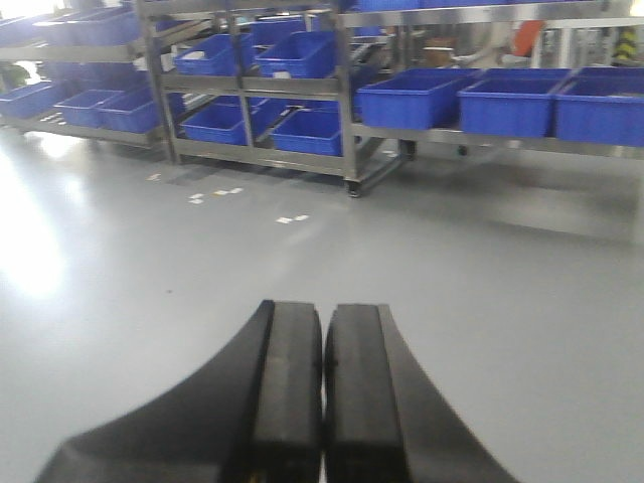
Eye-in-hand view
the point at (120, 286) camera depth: 6.6 ft
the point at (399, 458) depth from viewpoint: 0.2 ft
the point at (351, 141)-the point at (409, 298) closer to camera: The point at (409, 298)
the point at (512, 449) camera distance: 3.7 ft
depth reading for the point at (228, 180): 9.8 ft
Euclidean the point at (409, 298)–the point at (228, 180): 5.2 ft
